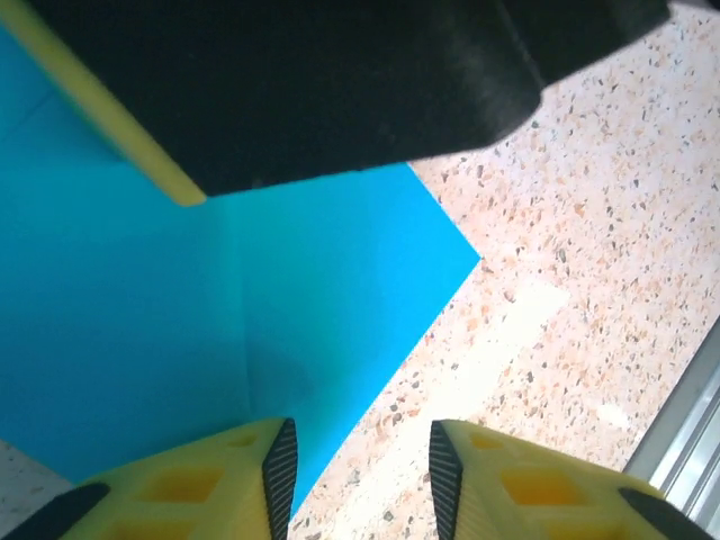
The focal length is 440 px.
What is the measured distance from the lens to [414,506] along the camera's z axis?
0.418ft

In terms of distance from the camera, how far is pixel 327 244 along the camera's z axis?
0.103m

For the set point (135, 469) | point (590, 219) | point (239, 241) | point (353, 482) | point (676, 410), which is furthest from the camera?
point (676, 410)

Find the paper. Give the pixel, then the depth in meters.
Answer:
(281, 304), 0.099 meters

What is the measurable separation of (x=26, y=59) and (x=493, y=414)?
0.143m

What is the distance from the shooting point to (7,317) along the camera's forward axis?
7.5cm

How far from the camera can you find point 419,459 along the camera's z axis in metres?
0.126

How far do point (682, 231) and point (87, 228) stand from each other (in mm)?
211

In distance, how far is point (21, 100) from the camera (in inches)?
2.82

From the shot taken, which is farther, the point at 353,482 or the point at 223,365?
the point at 353,482

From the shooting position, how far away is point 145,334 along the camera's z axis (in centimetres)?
8.6

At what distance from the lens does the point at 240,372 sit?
9.6 cm

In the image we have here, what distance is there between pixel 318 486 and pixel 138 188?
0.082 metres

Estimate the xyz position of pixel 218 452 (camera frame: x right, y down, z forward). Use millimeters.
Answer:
(-22, 29, 69)

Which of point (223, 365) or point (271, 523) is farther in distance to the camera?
point (223, 365)

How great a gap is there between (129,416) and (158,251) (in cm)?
3.3

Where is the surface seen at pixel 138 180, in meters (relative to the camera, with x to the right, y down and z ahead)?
(-0.041, -0.017, 0.082)

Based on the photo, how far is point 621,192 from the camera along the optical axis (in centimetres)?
15.7
